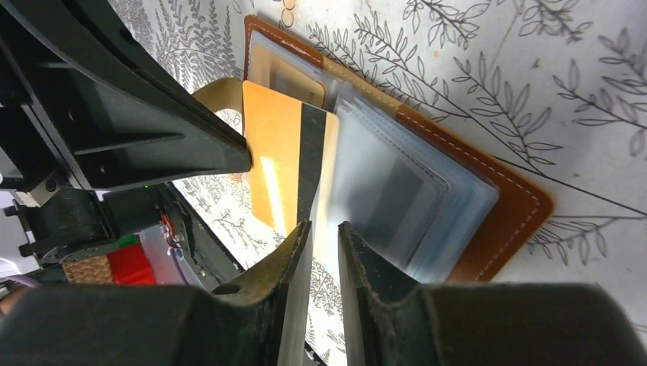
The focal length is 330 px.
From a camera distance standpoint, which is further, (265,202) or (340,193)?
(265,202)

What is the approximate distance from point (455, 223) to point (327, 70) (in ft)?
0.27

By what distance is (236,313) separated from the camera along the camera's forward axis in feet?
0.14

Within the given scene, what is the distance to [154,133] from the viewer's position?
0.516 feet

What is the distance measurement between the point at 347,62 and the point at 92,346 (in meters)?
0.13

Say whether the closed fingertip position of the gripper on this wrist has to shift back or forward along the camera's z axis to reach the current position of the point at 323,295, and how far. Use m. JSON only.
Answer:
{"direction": "forward", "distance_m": 0.065}

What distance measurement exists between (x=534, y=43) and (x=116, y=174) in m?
0.18

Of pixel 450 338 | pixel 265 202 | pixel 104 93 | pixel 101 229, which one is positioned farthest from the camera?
pixel 101 229

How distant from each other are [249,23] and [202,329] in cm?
16.6

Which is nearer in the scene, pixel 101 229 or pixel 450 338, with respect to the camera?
pixel 450 338

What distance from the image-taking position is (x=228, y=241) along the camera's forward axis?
0.32 meters

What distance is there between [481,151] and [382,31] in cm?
5.5

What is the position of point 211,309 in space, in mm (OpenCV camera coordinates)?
(-13, 14, 38)

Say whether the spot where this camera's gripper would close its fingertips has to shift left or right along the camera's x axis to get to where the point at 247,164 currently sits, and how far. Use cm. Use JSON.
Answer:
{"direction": "left", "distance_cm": 4.0}

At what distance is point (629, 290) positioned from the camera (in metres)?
0.09

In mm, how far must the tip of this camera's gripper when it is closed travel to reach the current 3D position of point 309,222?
7

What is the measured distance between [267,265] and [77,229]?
377 mm

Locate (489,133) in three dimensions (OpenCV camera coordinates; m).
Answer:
(0.050, -0.016, 0.101)

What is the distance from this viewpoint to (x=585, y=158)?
8.5cm

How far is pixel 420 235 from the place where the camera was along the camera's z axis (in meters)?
0.12

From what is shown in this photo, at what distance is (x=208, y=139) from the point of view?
161 mm

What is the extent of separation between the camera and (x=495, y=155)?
0.10 m

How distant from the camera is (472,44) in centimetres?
9.7

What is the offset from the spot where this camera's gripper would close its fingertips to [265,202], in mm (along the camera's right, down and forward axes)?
(-34, -9, 37)

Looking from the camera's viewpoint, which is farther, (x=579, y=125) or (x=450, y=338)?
(x=579, y=125)

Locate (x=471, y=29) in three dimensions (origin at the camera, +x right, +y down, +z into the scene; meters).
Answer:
(0.042, -0.046, 0.095)

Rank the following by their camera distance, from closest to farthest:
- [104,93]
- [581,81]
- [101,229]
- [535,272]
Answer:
[581,81]
[535,272]
[104,93]
[101,229]
